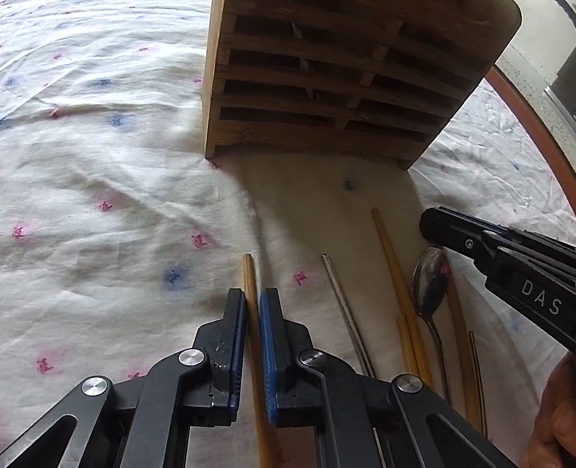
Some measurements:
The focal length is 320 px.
Prompt: What is the depth value of the cloth-covered bench located at <49, 127>?
Response: 5.3 inches.

Prompt: What's the range from the camera to the spoon located at <427, 276>?
Response: 5.9 inches.

Prompt: Tell me: the surface at <499, 161> or the metal chopstick located at <341, 297>, which is nearer the camera?
Response: The metal chopstick located at <341, 297>.

Prompt: The surface at <28, 394> is less than 1.3 inches from camera, true?
Response: No.

Prompt: Please tell me the depth of the wooden holder located at <341, 76> as seen from the camera.
Response: 5.2 inches.

Prompt: From the camera's point of view, is the surface at <160, 289> more than 2 inches away?
Response: Yes.

Prompt: How far would I have to move to get from the metal chopstick located at <341, 297> to the wooden holder located at <341, 76> in a straight line?
Response: 4.0 inches.

Prompt: the surface at <3, 186> or the surface at <67, 111> nearer to camera
Response: The surface at <3, 186>.

